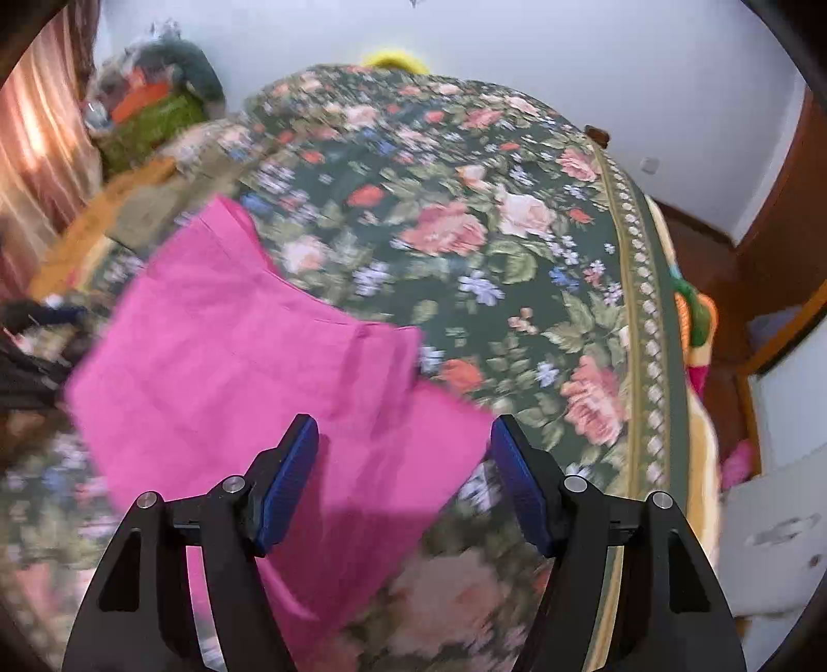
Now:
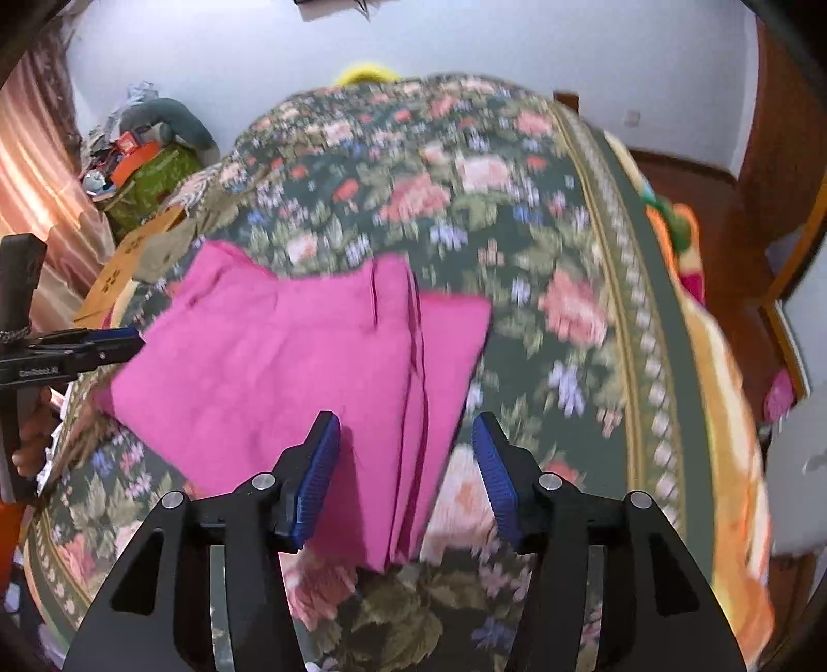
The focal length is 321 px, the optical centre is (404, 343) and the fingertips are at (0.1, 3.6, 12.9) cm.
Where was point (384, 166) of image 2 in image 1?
[414, 176]
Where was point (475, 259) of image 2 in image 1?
[506, 326]
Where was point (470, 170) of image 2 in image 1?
[510, 206]
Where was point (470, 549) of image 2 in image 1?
[464, 641]
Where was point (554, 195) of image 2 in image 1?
[592, 259]
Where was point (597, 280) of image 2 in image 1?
[620, 370]
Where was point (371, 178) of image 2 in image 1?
[398, 187]
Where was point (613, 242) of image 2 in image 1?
[641, 327]
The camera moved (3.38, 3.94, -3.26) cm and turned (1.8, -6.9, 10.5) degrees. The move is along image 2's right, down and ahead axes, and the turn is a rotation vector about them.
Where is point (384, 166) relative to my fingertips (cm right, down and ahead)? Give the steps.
In image 1: (414, 176)
Lens distortion: large, but it has little effect on this depth
Without the rotation = (414, 176) rotated by (-1.8, 6.9, -10.5) degrees = (423, 185)
Shift in x = 423 − 384 = 39 px
Pixels from centre = 423 − 404 = 19 px
Depth = (focal length × move right − pixels from centre × move ahead) ÷ shift = (321 × 3.38 − 19 × (-3.26)) ÷ 39 = (1084.98 − (-61.94)) ÷ 39 = 1146.92 ÷ 39 = 29.4 cm
Right of the camera ≈ -2.0 cm
Down from the camera ≈ -18.3 cm
Offset = (right, down, depth) − fingertips = (-2.0, -18.3, 29.4) − (0.1, 3.6, 12.9) = (-2.1, -21.9, 16.5) cm
Between the fingers? no
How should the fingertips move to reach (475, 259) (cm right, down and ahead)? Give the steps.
In image 1: (506, 326)
Lens distortion: small
Without the rotation = (506, 326) rotated by (-1.8, 6.9, -10.5) degrees = (546, 313)
Shift in x = 546 − 475 = 71 px
Pixels from centre = 546 − 404 = 142 px
Depth = (focal length × move right − pixels from centre × move ahead) ÷ shift = (321 × 3.38 − 142 × (-3.26)) ÷ 71 = (1084.98 − (-462.92)) ÷ 71 = 1547.9 ÷ 71 = 21.8 cm
Right of the camera ≈ 5.0 cm
Down from the camera ≈ -6.0 cm
Offset = (right, down, depth) − fingertips = (5.0, -6.0, 21.8) − (0.1, 3.6, 12.9) = (4.9, -9.6, 8.9) cm
Between the fingers? no
